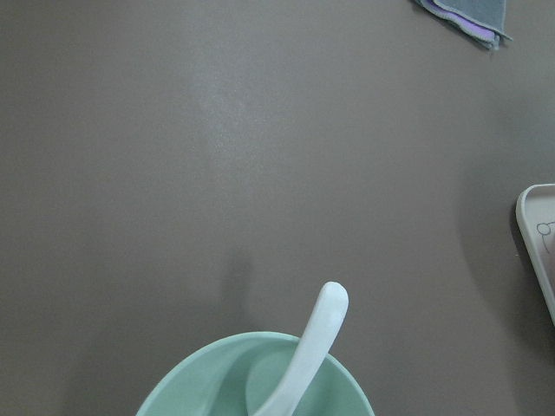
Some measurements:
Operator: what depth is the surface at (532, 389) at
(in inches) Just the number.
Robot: 12.8
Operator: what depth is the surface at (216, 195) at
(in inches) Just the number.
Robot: 11.4
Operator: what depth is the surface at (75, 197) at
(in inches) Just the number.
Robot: 10.1
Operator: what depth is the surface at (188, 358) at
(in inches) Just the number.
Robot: 7.7
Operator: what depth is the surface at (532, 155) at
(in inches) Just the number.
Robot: 16.6
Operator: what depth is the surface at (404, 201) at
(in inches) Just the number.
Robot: 13.6
